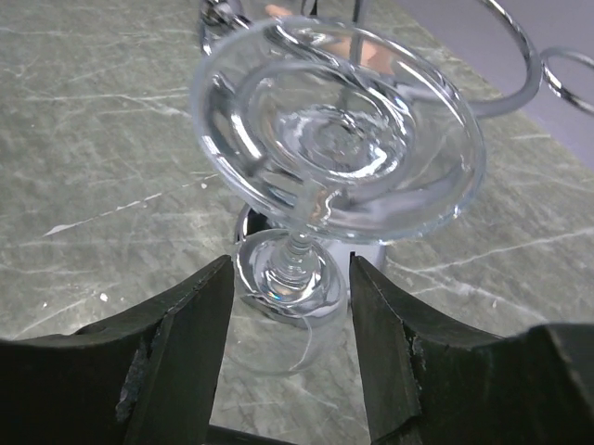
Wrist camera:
<question>How far into the scene is pixel (249, 346), counting from the camera? Report lengths in centimetres. Roughly is fine.</question>
<answer>That's 30 cm.</answer>
<question>Which sits in front relative to the camera, pixel (158, 88) or pixel (43, 324)?</question>
<answer>Pixel (43, 324) is nearer the lens.</answer>
<question>Identify the one closer to the camera: pixel (484, 328) or pixel (263, 414).</question>
<answer>pixel (263, 414)</answer>
<question>please estimate depth for pixel (85, 312)
Report lengths in centimetres. Roughly is fine.</question>
<answer>Somewhere near 30 cm.</answer>
